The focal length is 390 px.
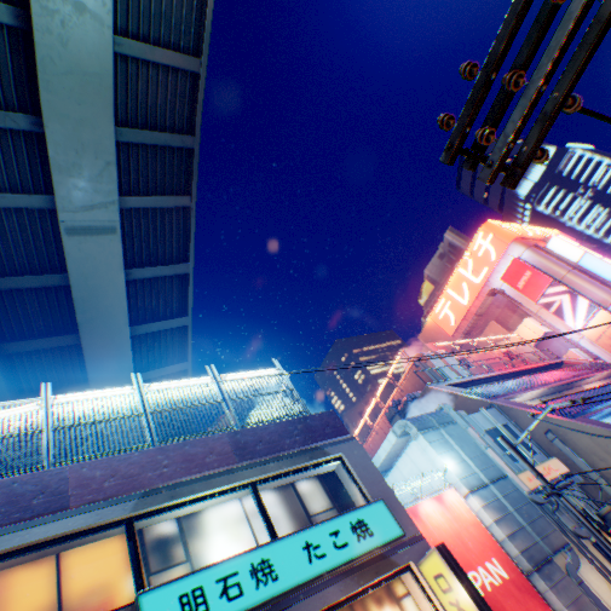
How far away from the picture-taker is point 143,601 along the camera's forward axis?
627cm

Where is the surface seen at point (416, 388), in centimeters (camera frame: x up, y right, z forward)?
(-595, 777, 2684)

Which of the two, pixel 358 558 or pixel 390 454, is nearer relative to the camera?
pixel 358 558

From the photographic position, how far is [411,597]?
8.30 m

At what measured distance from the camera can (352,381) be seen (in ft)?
252

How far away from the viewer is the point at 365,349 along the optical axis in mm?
79415

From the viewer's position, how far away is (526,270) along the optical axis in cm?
3840

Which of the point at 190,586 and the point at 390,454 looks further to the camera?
the point at 390,454

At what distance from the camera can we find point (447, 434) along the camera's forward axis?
1440 centimetres

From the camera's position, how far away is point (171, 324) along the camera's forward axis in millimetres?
21410

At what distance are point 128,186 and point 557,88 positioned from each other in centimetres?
1707

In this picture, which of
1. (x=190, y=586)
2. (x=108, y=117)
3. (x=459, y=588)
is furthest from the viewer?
(x=108, y=117)

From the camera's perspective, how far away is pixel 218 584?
6813 millimetres

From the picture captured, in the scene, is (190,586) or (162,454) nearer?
(190,586)

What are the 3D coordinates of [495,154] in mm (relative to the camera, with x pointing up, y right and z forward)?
(1071, 1363, 2888)

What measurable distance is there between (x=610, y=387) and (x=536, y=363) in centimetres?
777

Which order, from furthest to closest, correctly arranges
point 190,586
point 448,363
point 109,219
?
point 448,363 > point 109,219 > point 190,586

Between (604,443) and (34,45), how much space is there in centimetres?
2525

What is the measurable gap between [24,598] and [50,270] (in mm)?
13899

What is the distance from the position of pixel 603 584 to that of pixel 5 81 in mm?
24824

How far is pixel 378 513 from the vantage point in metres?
9.07

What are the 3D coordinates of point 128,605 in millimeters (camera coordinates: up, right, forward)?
(-5153, -3026, 6232)

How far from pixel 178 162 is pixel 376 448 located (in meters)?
24.6
